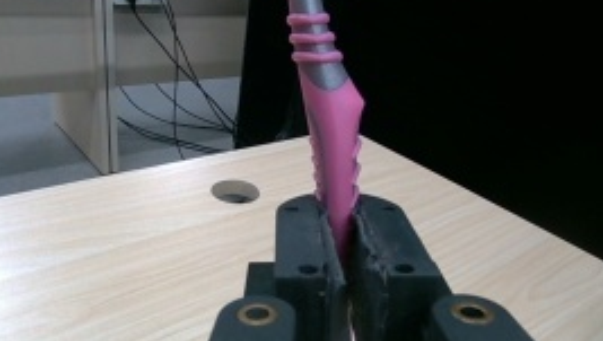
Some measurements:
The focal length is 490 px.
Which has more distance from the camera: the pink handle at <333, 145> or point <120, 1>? Point <120, 1>
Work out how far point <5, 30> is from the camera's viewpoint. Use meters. 1.312 m
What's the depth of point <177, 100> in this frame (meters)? 2.088 m
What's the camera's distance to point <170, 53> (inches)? 64.5 in
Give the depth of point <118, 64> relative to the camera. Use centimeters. 154.8 cm
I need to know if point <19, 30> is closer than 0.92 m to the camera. No
